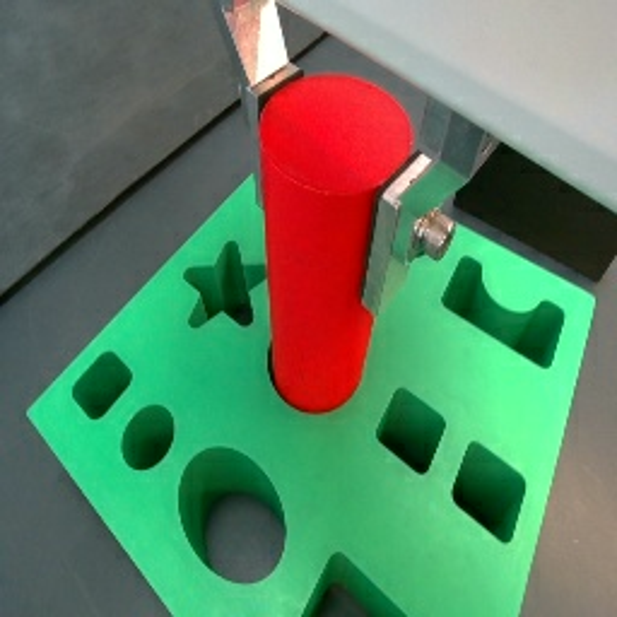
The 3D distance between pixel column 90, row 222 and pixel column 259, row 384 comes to two hundred forty-two millimetres.
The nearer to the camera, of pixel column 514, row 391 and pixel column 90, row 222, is pixel column 514, row 391.
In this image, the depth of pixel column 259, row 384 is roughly one hundred ninety-eight millimetres.
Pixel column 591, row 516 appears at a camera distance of two hundred five millimetres.
